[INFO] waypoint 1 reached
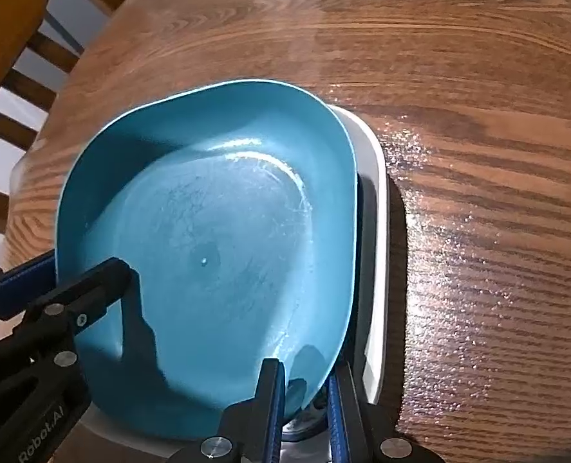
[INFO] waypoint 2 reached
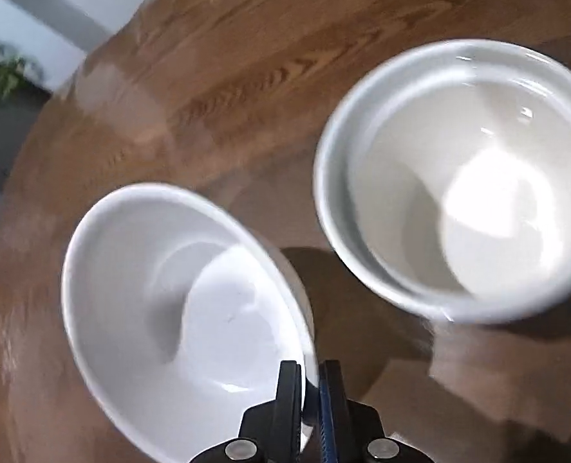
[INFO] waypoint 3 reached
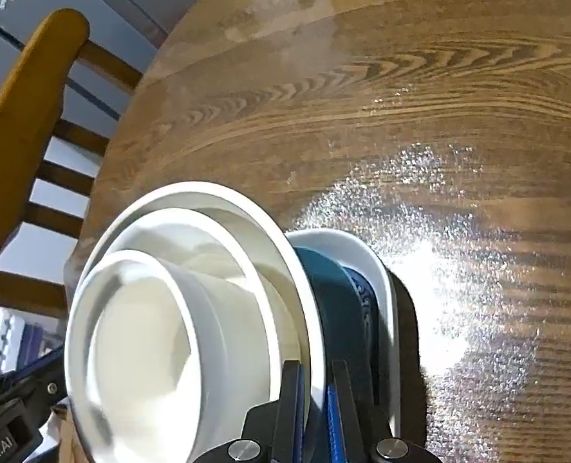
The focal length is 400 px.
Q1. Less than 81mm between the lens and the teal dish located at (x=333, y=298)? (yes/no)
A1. no

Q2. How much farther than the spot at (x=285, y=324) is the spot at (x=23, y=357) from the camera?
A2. approx. 1040mm

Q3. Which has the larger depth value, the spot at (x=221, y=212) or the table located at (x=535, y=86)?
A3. the table located at (x=535, y=86)

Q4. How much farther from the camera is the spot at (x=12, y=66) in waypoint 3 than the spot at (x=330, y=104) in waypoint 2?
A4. 869mm

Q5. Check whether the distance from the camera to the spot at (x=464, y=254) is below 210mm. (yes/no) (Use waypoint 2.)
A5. yes

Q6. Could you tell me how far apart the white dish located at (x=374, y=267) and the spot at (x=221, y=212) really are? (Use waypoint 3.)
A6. approx. 67mm

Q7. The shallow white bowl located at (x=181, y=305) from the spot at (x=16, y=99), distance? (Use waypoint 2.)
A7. approx. 1342mm

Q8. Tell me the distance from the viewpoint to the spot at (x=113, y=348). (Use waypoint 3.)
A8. approx. 144mm

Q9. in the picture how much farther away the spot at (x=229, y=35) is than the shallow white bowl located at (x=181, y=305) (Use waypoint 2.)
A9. approx. 105mm

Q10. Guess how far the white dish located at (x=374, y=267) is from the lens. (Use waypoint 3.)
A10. approx. 161mm

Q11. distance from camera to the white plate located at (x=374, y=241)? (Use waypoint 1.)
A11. approx. 139mm

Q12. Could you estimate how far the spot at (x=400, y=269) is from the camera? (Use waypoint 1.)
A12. approx. 144mm

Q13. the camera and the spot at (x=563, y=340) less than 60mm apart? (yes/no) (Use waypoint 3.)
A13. no

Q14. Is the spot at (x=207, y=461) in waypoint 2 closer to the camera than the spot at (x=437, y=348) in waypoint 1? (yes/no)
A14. yes

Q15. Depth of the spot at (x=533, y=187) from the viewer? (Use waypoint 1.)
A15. approx. 137mm

